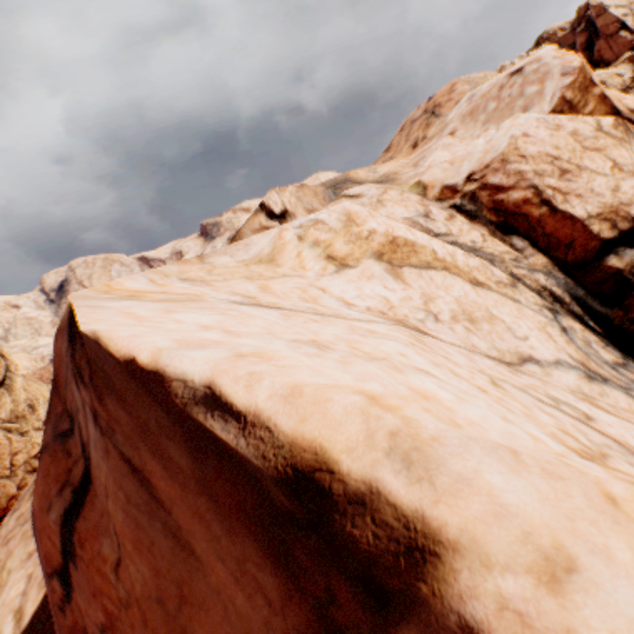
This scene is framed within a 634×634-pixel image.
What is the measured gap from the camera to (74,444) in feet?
19.6

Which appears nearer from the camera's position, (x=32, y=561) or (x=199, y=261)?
(x=199, y=261)

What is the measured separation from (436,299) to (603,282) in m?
6.72

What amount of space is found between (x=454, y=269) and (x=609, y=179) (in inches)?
247

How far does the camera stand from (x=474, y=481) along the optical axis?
286 cm

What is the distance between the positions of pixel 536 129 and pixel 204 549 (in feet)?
49.7

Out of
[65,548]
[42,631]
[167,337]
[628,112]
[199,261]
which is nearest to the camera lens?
[167,337]

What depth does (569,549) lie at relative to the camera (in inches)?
106

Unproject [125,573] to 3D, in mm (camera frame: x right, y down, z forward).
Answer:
(-1622, 2159, 4737)

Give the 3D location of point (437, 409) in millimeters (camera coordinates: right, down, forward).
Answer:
(830, 619, 3692)

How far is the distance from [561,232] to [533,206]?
1.03 m

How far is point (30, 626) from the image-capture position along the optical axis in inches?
400

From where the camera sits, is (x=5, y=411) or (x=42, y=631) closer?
(x=42, y=631)

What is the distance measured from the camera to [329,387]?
3286mm

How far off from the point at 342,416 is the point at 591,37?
91.4 m

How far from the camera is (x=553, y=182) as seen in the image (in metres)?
14.1

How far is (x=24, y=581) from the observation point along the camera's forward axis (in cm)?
1099

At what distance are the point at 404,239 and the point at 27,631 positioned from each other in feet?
33.3

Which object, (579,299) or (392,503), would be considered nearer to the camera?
(392,503)

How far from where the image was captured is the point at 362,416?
303 centimetres

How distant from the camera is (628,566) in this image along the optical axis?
2.77 meters

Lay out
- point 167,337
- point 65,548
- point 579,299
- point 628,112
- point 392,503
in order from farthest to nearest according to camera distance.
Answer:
point 628,112
point 579,299
point 65,548
point 167,337
point 392,503

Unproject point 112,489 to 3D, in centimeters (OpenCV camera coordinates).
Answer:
(-168, 140, 454)
